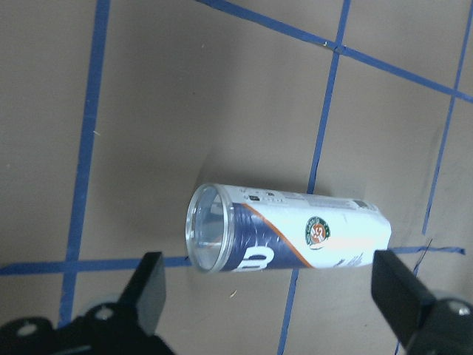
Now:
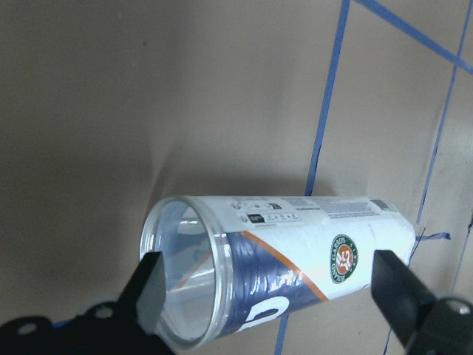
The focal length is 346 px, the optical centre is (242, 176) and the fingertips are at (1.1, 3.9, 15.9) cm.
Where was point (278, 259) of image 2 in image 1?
[266, 223]
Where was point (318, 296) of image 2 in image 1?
[297, 256]
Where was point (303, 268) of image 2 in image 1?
[284, 233]
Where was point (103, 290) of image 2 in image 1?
[163, 242]
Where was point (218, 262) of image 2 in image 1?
[226, 221]
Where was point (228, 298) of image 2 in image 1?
[230, 242]
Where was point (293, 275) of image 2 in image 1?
[276, 236]
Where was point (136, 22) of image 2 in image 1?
[189, 82]
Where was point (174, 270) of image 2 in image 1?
[207, 234]
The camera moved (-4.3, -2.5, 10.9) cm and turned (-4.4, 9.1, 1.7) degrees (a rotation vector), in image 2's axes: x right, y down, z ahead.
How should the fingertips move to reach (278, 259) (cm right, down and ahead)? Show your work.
In image 1: (266, 223)
Lens distortion: small
With the camera's turn undone = (266, 223) rotated by (4.4, -9.1, -1.7) degrees = (212, 196)
Disparity in x = 212 − 278 = -66 px
Pixels from centre = 212 − 242 = -30 px
Depth = (focal length × move right − pixels from centre × move ahead) ÷ disparity = (346 × (-4.3) − (-30) × 10.9) ÷ (-66) = (-1487.8 − (-327)) ÷ (-66) = -1160.8 ÷ (-66) = 17.6 cm
Right of the camera = (x − centre x) × depth ÷ focal length = (278 − 242) × 17.6 ÷ 346 = 1.8 cm
Down from the camera = (y − centre y) × depth ÷ focal length = (259 − 176) × 17.6 ÷ 346 = 4.2 cm
Offset = (right, down, depth) − fingertips = (1.8, 4.2, 17.6) − (1.1, 3.9, 15.9) = (0.7, 0.3, 1.7) cm
Between the fingers? no
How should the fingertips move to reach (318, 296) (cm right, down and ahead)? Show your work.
In image 1: (297, 256)
Lens distortion: small
With the camera's turn undone = (297, 256) rotated by (4.4, -9.1, -1.7) degrees = (243, 227)
Disparity in x = 243 − 318 = -75 px
Pixels from centre = 243 − 242 = 1 px
Depth = (focal length × move right − pixels from centre × move ahead) ÷ disparity = (346 × (-4.3) − 1 × 10.9) ÷ (-75) = (-1487.8 − 10.9) ÷ (-75) = -1498.7 ÷ (-75) = 20.0 cm
Right of the camera = (x − centre x) × depth ÷ focal length = (318 − 242) × 20.0 ÷ 346 = 4.4 cm
Down from the camera = (y − centre y) × depth ÷ focal length = (296 − 176) × 20.0 ÷ 346 = 6.9 cm
Offset = (right, down, depth) − fingertips = (4.4, 6.9, 20.0) − (1.1, 3.9, 15.9) = (3.3, 3.0, 4.1) cm
Between the fingers? no
